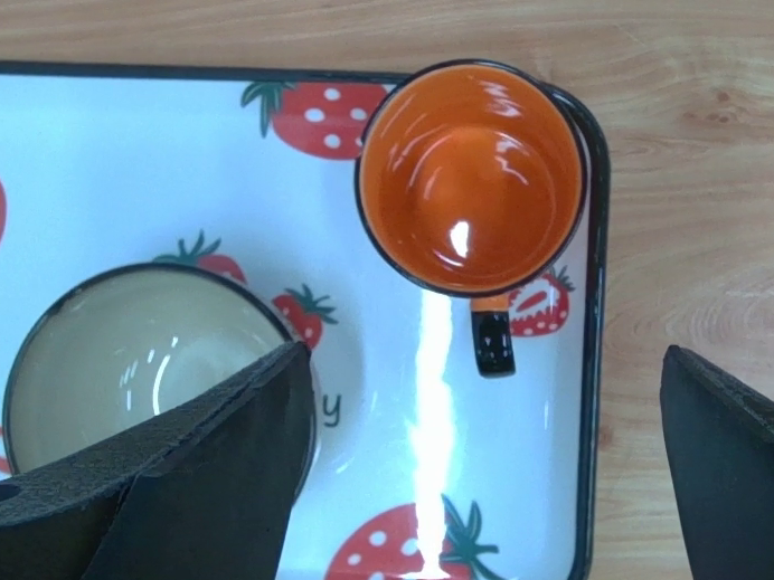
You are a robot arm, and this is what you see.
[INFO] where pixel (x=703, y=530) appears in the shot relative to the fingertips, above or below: below
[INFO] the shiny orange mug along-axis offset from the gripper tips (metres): 0.180
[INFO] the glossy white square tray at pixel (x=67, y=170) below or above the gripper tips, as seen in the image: above
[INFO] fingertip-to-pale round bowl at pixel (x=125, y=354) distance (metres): 0.231
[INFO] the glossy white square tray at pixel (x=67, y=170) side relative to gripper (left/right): left
